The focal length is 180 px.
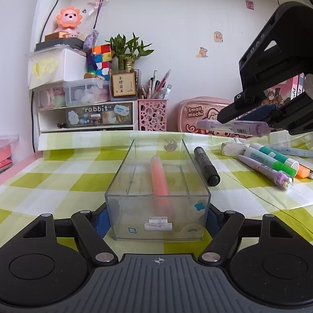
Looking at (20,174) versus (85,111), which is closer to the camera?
(20,174)

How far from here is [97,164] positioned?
28.7 centimetres

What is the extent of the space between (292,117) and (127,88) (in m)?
0.368

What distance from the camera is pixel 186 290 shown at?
0.042m

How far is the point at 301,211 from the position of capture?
146 mm

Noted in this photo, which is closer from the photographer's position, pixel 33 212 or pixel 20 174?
pixel 33 212

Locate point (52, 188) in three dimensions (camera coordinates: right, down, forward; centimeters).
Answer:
(-13.7, 4.1, 20.6)

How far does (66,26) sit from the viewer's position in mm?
328

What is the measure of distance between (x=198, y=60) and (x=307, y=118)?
1.341 ft

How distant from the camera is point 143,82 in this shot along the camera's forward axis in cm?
47.0

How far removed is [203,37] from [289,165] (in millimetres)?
424

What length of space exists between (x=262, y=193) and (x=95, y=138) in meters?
0.293

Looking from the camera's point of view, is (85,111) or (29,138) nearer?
(85,111)

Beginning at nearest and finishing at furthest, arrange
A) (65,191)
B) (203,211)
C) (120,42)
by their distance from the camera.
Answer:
(203,211) → (65,191) → (120,42)

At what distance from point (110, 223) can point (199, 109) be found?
0.360 m

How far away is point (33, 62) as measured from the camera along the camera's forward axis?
268mm

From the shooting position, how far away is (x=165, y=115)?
1.441 ft

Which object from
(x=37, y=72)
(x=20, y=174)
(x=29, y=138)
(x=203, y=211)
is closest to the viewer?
(x=203, y=211)

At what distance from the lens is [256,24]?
40.1 cm

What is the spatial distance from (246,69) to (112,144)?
27.8 centimetres

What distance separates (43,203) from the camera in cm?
17.1

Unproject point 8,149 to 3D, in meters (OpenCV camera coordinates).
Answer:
(-0.498, -0.028, 0.449)

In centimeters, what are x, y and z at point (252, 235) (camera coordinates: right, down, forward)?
(5.2, 4.3, 8.1)
